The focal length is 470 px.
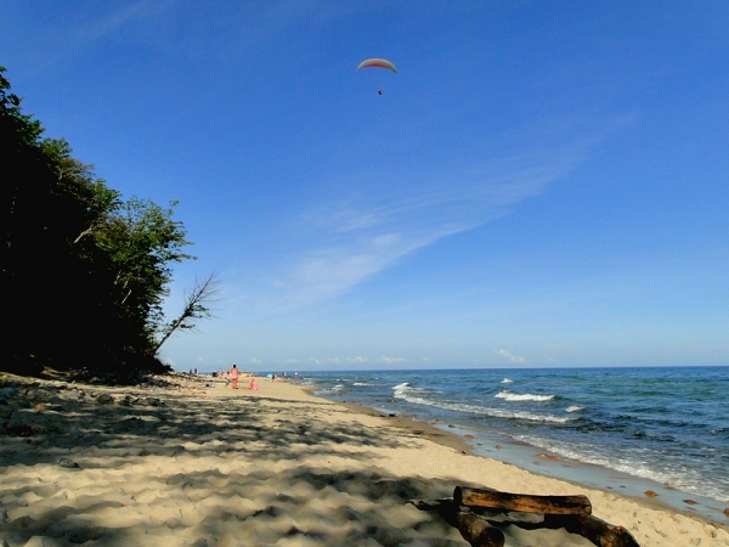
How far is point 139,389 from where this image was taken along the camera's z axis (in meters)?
18.8

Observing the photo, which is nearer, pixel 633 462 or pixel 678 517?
pixel 678 517

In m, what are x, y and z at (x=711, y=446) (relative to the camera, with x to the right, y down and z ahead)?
(11.37, 5.67, 15.30)

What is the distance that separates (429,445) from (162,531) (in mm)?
9699

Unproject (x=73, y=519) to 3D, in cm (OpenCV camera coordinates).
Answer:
(-229, 193, 367)

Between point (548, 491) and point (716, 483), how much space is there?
552 centimetres

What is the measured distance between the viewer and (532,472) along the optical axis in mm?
10805

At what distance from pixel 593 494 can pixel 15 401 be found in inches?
416

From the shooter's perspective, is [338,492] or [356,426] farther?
[356,426]

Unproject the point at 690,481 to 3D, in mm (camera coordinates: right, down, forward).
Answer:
(7475, 4775, 10695)

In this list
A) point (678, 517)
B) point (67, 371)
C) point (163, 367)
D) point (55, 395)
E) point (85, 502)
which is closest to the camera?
point (85, 502)

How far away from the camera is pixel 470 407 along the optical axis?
27922 millimetres

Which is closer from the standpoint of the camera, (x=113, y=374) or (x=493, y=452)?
(x=493, y=452)

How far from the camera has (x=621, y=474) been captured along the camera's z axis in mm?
11297

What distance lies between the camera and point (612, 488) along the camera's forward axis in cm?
985

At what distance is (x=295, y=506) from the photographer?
15.0 ft

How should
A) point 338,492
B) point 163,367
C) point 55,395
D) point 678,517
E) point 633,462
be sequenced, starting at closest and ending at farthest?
point 338,492 → point 678,517 → point 55,395 → point 633,462 → point 163,367

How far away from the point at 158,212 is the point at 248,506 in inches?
1230

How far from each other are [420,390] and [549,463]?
3465 cm

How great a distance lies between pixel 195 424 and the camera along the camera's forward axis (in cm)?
930

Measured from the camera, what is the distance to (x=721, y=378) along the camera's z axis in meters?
68.9

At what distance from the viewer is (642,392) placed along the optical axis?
40562mm

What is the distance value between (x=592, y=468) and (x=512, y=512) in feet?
29.0
